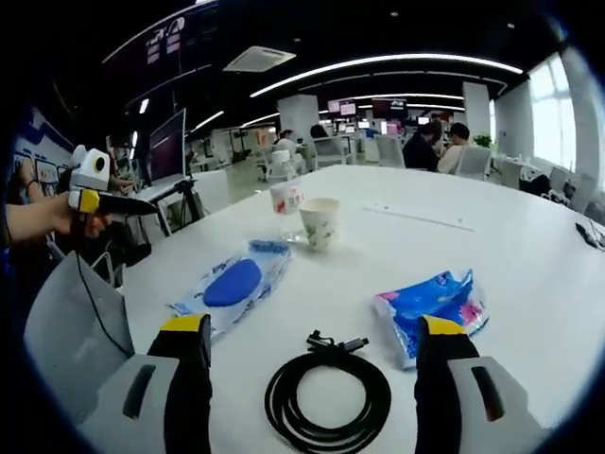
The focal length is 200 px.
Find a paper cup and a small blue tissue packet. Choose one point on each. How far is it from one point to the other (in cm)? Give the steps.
Paper cup: at (318, 212), depth ≈ 31.1 cm
Small blue tissue packet: at (444, 297), depth ≈ 18.9 cm
Gap across the image ≈ 18.3 cm
Depth gap = 31.1 - 18.9 = 12.2 cm
Straight-line distance = √(gap across the image² + depth gap²) = √(18.3² + 12.2²) = 22.0 cm
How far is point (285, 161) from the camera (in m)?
0.341
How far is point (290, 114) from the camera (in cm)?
472.0
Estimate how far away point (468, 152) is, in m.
1.324
